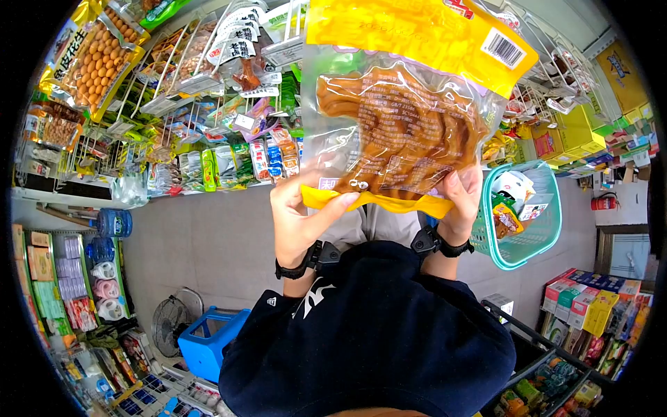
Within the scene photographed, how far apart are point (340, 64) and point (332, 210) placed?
0.126m

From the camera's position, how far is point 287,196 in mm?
202

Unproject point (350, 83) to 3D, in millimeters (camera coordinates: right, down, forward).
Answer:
(8, -78, 121)

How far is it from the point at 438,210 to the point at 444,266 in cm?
15.8

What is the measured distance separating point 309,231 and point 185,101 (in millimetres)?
778

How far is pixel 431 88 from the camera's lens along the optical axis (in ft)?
0.406

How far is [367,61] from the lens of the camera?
0.365 feet

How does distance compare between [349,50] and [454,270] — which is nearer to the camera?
[349,50]

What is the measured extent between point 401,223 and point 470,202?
413 mm

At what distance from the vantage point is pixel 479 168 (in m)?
0.183

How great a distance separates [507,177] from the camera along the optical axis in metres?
0.490

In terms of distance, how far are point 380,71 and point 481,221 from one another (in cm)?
60.8

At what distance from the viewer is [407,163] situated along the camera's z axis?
0.166 m

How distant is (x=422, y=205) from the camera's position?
0.229 m

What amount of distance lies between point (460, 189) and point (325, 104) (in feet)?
0.475

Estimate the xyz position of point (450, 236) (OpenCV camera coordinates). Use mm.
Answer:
(156, 43, 268)

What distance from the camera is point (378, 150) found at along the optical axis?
0.161 metres

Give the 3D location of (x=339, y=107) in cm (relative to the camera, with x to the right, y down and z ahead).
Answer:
(0.1, -6.6, 13.4)

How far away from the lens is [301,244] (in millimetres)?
221
